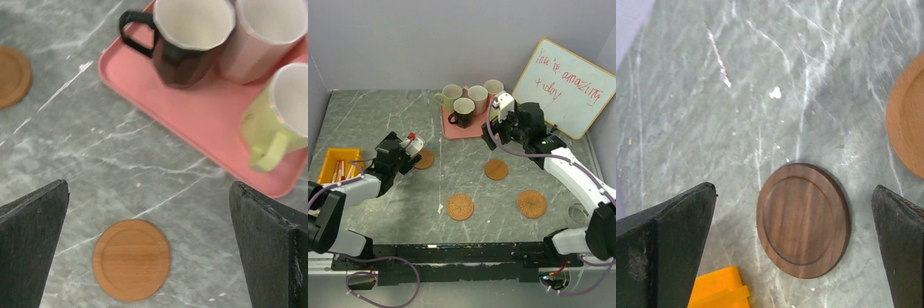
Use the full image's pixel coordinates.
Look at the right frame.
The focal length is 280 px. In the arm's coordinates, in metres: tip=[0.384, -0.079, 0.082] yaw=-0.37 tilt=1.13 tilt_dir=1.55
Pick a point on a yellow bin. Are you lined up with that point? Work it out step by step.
Yellow bin: pixel (722, 291)
Where the gripper would land if lowered straight down: (847, 189)
Gap right in the image ≈ -0.104 m
Gap up in the image ≈ -0.086 m
Image right, in the arm's axes = (cos(yaw), sin(yaw)) = (cos(-0.37), sin(-0.37)) = (0.932, -0.362)
Image up, in the arm's axes = (-sin(yaw), cos(yaw)) = (0.362, 0.932)
Move = gap right × image right + gap up × image up = -0.104 × (0.932, -0.362) + (-0.086) × (0.362, 0.932) = (-0.128, -0.043) m
Goal = tip + move = (0.384, -0.079) + (-0.128, -0.043) = (0.256, -0.122) m
Distance to move = √((-0.128)² + (-0.043)²) = 0.135 m
Lined up (within 0.02 m)? 0.135 ≥ 0.02, so no
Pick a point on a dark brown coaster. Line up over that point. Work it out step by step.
Dark brown coaster: pixel (803, 220)
Where the gripper would land if lowered straight down: (847, 189)
Gap right in the image ≈ -0.036 m
Gap up in the image ≈ -0.025 m
Image right, in the arm's axes = (cos(yaw), sin(yaw)) = (cos(-0.37), sin(-0.37)) = (0.932, -0.362)
Image up, in the arm's axes = (-sin(yaw), cos(yaw)) = (0.362, 0.932)
Move = gap right × image right + gap up × image up = -0.036 × (0.932, -0.362) + (-0.025) × (0.362, 0.932) = (-0.043, -0.010) m
Goal = tip + move = (0.384, -0.079) + (-0.043, -0.010) = (0.341, -0.089) m
Distance to move = √((-0.043)² + (-0.010)²) = 0.044 m
Already lined up (within 0.02 m)? 0.044 ≥ 0.02, so no
